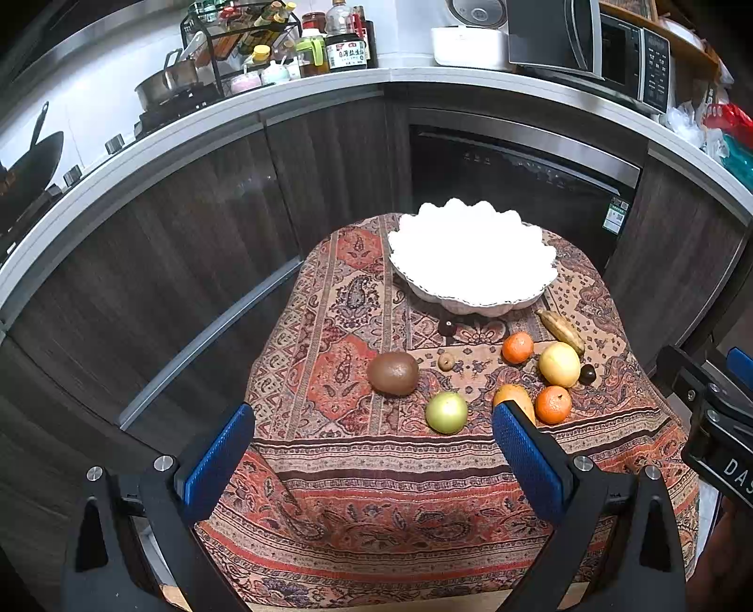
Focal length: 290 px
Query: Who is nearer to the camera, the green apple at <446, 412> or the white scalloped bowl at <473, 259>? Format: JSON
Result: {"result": "green apple"}
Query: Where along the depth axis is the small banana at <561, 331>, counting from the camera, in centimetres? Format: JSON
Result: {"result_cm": 36.2}
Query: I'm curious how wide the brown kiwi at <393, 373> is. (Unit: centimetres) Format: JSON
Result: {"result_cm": 6.1}
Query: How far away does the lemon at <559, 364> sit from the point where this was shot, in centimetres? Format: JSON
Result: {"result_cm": 30.7}
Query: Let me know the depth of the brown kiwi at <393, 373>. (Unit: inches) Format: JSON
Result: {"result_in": 12.9}
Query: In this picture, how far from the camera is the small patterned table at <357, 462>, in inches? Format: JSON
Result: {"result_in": 11.8}
